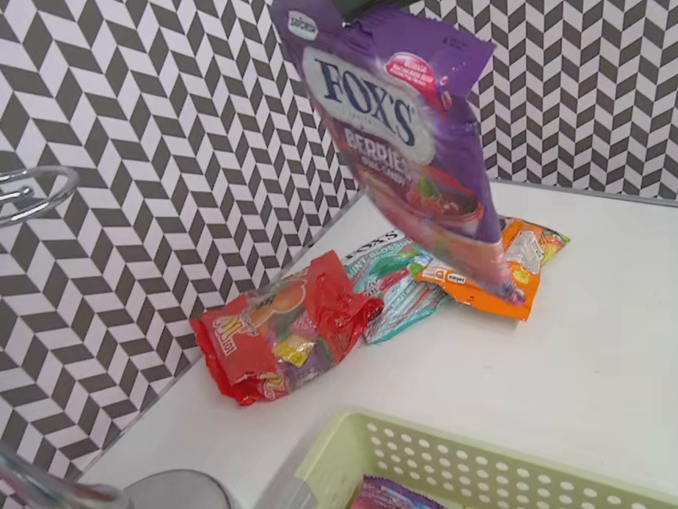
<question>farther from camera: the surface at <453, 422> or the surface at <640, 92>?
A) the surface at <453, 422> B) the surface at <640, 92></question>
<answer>B) the surface at <640, 92></answer>
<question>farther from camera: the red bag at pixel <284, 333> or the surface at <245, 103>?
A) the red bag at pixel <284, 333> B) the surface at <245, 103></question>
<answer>B) the surface at <245, 103></answer>
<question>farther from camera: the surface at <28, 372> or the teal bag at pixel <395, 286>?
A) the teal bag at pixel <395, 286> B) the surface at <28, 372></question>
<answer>A) the teal bag at pixel <395, 286></answer>
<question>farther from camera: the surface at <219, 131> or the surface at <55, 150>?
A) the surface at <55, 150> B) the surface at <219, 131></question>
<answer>B) the surface at <219, 131></answer>
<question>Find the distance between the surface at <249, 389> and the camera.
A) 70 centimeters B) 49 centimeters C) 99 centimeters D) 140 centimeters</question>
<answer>B) 49 centimeters</answer>
